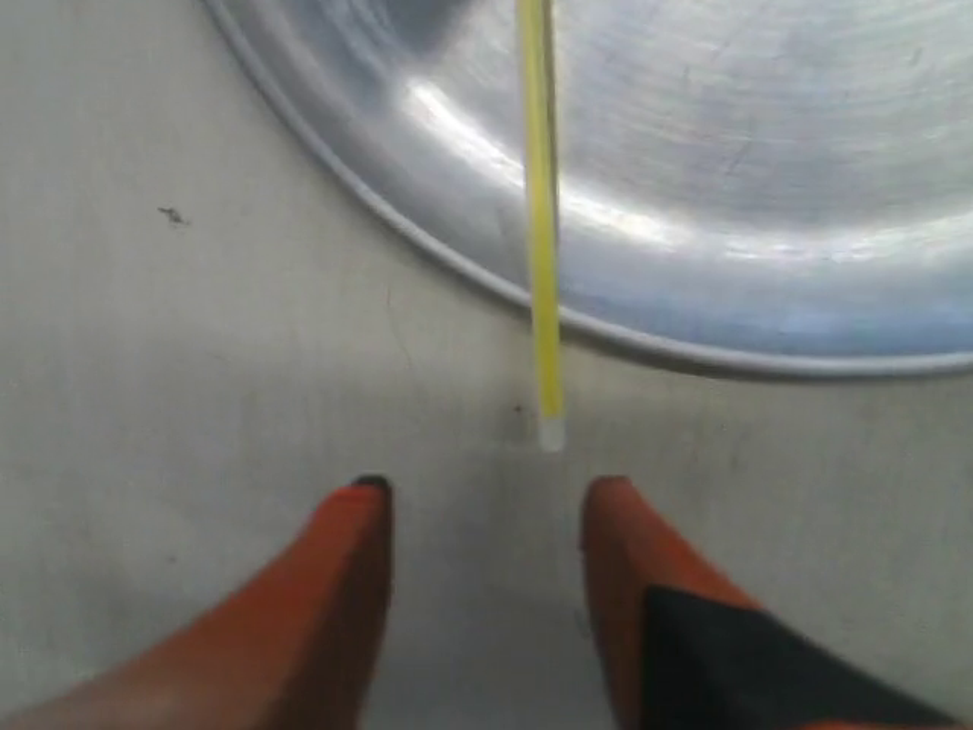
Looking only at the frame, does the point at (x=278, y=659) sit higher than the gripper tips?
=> nope
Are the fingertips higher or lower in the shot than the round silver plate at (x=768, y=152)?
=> lower
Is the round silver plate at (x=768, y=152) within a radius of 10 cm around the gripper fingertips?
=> yep
